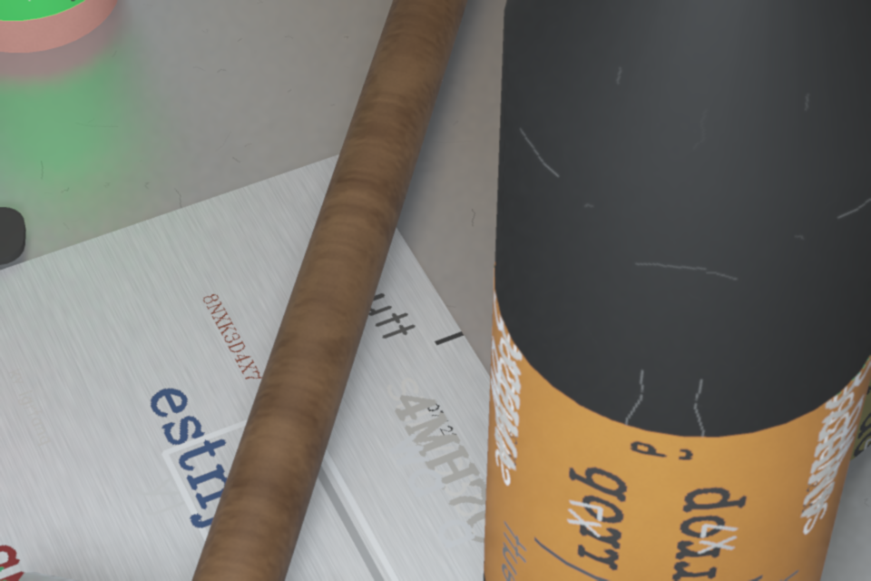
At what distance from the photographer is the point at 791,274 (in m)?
0.44

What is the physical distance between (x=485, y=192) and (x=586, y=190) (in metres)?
0.30

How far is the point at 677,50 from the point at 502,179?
7.0 centimetres

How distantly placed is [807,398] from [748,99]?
0.294ft

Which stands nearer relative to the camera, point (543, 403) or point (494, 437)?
point (543, 403)

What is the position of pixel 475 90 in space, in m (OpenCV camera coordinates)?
(0.014, -0.068, 0.765)

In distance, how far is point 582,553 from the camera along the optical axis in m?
0.52

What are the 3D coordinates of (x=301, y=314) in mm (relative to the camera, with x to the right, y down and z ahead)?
(-40, 7, 667)

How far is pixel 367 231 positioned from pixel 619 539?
0.20 m

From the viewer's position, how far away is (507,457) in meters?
0.53

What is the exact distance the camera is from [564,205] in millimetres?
441

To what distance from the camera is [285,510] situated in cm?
62.5

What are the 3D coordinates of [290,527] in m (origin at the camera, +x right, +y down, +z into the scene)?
(-0.040, 0.066, 0.625)

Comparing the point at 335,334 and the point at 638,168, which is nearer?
the point at 638,168

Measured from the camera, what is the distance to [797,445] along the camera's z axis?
489mm

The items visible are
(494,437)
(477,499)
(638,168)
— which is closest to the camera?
(638,168)

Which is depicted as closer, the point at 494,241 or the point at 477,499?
the point at 477,499

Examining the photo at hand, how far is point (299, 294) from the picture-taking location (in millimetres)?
674

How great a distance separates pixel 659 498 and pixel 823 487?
0.04 m

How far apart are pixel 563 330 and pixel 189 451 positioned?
22.4cm

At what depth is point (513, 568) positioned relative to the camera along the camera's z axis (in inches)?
21.84

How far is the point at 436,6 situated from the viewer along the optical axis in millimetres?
754

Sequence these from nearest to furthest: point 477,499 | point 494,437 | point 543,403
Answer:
point 543,403 → point 494,437 → point 477,499
